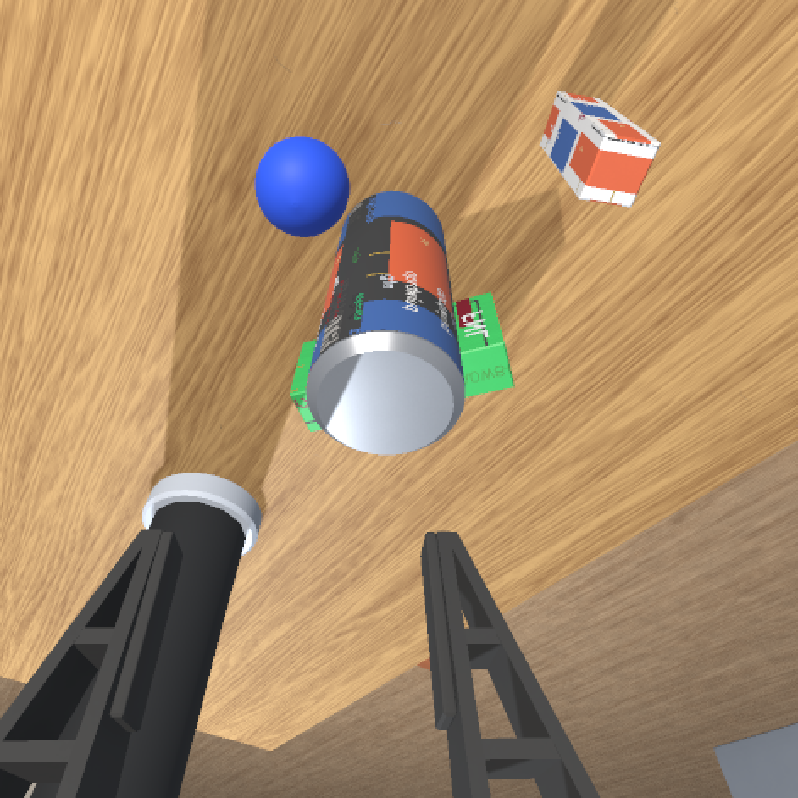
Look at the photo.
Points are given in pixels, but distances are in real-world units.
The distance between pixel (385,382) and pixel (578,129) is 5in.
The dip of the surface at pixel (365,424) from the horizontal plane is 0 deg.
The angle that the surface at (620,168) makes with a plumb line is 90 deg.
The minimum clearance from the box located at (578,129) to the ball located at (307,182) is 3in.
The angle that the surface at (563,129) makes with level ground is 90 deg.
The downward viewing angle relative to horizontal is 50 deg.
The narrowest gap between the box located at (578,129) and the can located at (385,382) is 2in.
